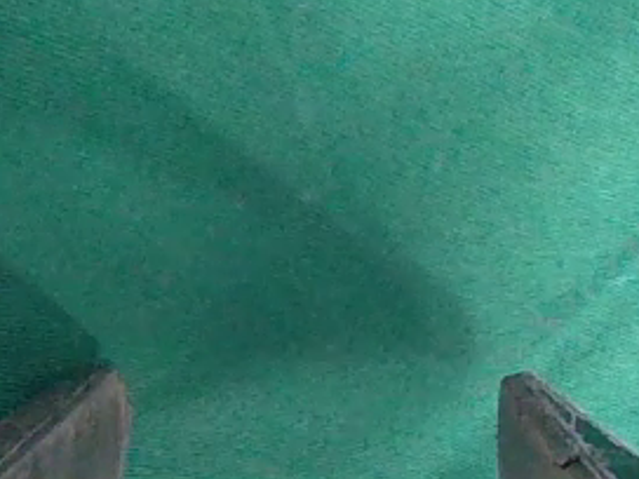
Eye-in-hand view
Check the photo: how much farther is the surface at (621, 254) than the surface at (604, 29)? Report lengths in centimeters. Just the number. 2
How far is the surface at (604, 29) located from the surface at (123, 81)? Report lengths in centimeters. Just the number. 7
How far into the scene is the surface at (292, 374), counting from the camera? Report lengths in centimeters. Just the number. 16
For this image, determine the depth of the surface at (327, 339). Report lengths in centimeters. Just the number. 16
